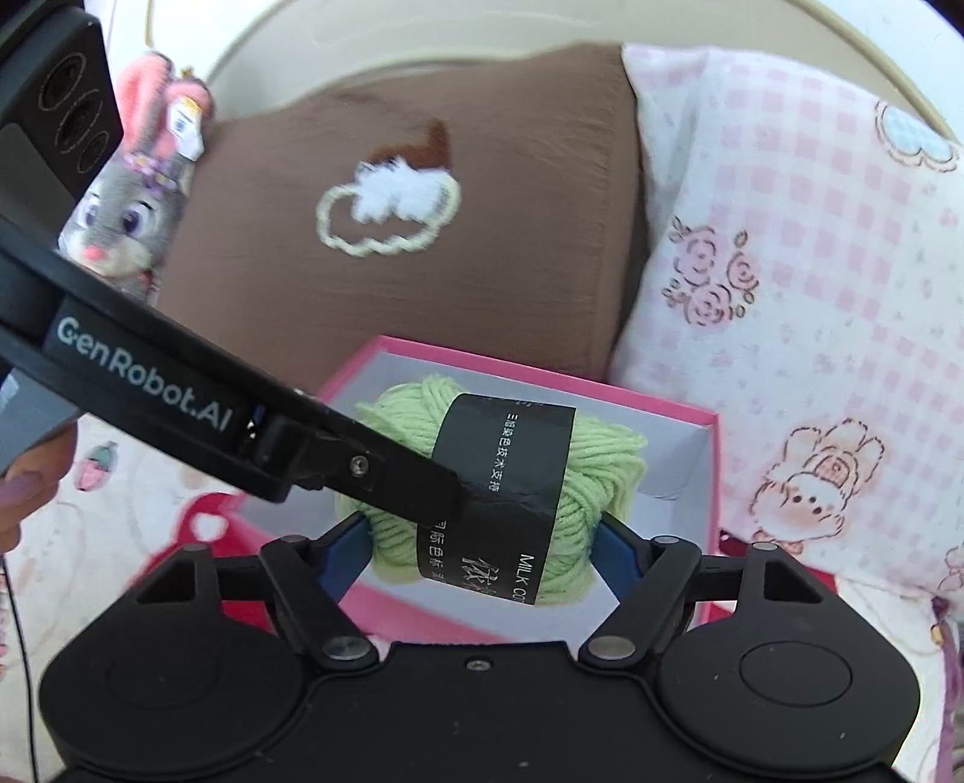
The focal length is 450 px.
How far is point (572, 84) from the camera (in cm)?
26.6
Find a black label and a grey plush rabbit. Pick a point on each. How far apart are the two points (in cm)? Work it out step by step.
Black label: at (507, 450), depth: about 12.2 cm
Grey plush rabbit: at (122, 226), depth: about 43.5 cm
Difference in the image plane: about 57.2 cm
Depth difference = 43.5 - 12.2 = 31.3 cm
Distance = sqrt(difference in the image plane^2 + depth difference^2) = sqrt(57.2^2 + 31.3^2) = 65.2 cm
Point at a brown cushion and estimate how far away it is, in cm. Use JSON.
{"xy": [537, 140], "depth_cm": 28.6}
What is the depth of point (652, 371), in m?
0.335
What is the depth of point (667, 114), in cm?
26.0
